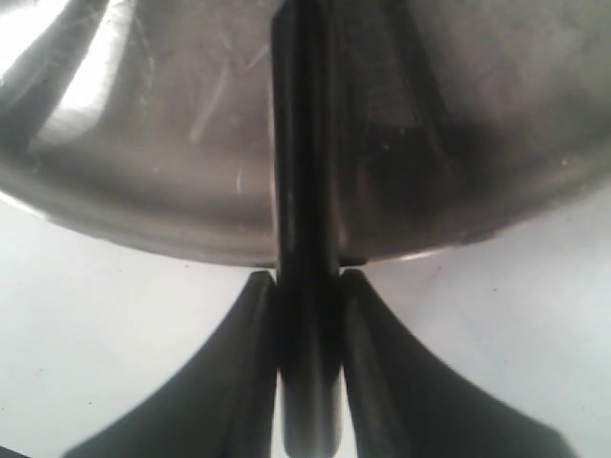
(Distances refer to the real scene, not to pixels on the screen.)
Query: how far pixel 526,365 from pixel 192,374
Result: The distance is about 10.4cm.
Query: Which sits closer to the camera, pixel 119,324 or pixel 192,374, in this frame?
Result: Should be pixel 192,374.
Query: how much behind pixel 180,372 is the knife at pixel 305,192
Result: Roughly 2.8cm farther from the camera.
Query: Find the depth of pixel 503,327.
Result: About 13.4cm.
Query: Compute the norm of the vector from pixel 119,324 to the knife at pixel 305,192.
Result: Straight line: 8.2cm.
Query: what is distance between pixel 538,303 and pixel 503,327
Result: Approximately 1.2cm.
Query: Say the depth of pixel 538,303.
Result: About 12.9cm from the camera.
